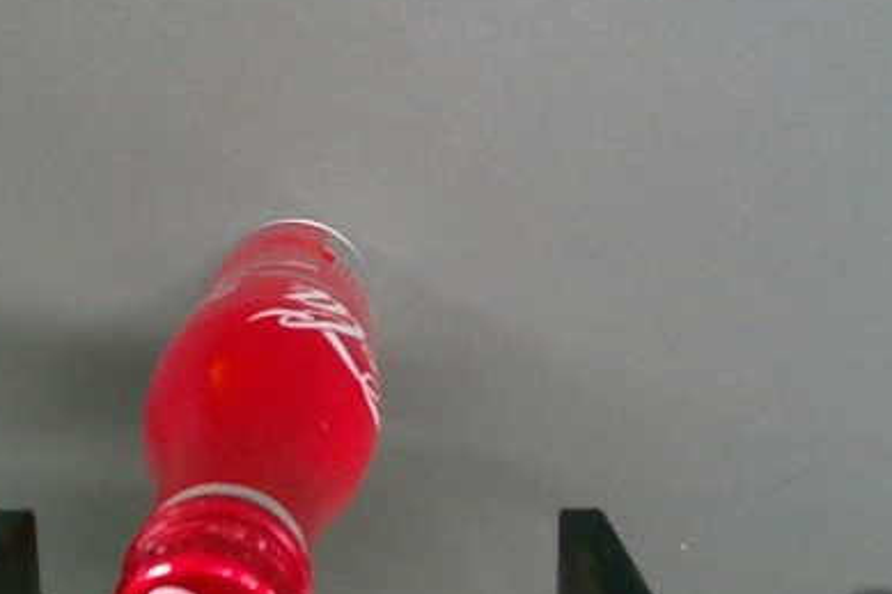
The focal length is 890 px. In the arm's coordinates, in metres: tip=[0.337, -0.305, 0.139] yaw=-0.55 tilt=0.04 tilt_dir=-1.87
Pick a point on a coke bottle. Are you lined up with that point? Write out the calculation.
Coke bottle: pixel (264, 393)
Where the gripper would land: (288, 526)
Error right in the picture ≈ -0.005 m
Error up in the picture ≈ 0.019 m
Picture right, in the arm's axes = (cos(yaw), sin(yaw)) = (cos(-0.55), sin(-0.55)) = (0.853, -0.523)
Picture up, in the arm's axes = (-sin(yaw), cos(yaw)) = (0.523, 0.853)
Move = error right × picture right + error up × picture up = -0.005 × (0.853, -0.523) + 0.019 × (0.523, 0.853) = (0.006, 0.019) m
New position = tip + move = (0.337, -0.305) + (0.006, 0.019) = (0.343, -0.286) m
Length of the move = √(0.006² + 0.019²) = 0.01992 m
Lined up (within 0.02 m)? 0.01992 < 0.02, so yes
